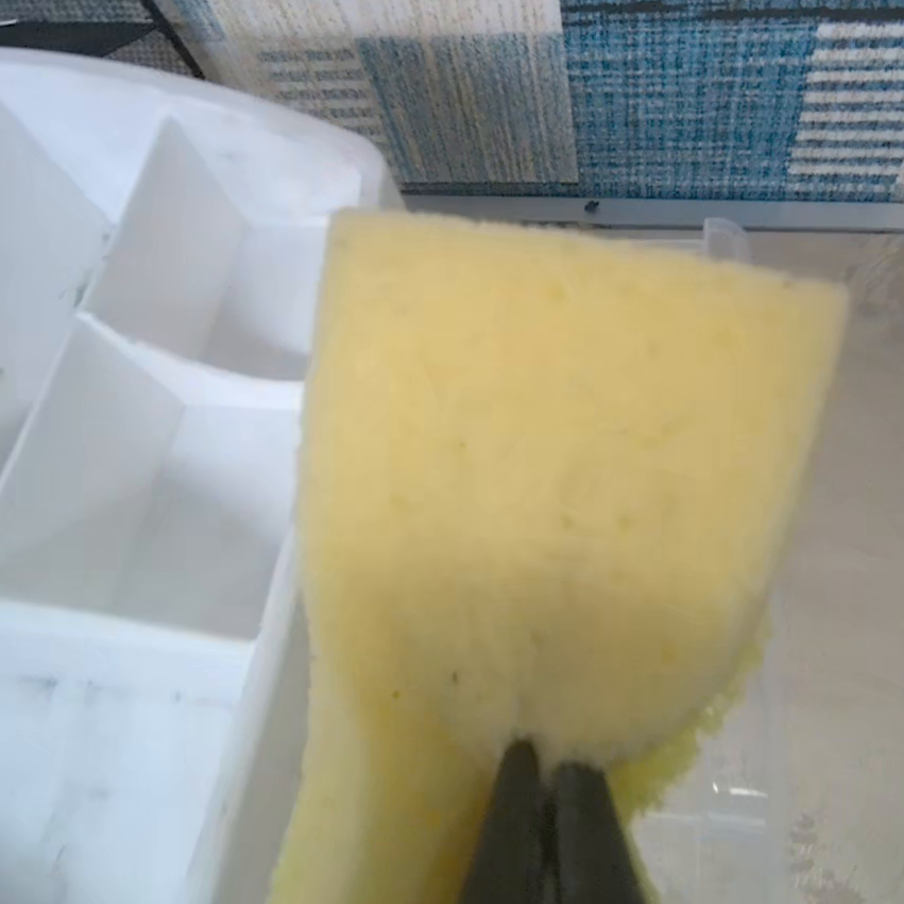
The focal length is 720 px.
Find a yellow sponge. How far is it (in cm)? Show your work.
Pixel: (566, 438)
Endpoints: (302, 616), (743, 680)
Apparent span = sqrt((743 - 302)**2 + (680 - 616)**2) = 446 px
True span ~ 6.1 cm
Depth = focal length * true span / apparent span = 720 * 6.1 / 446 = 9.8 cm
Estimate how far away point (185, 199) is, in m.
0.20
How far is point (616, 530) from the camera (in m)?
0.10
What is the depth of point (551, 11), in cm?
40.8
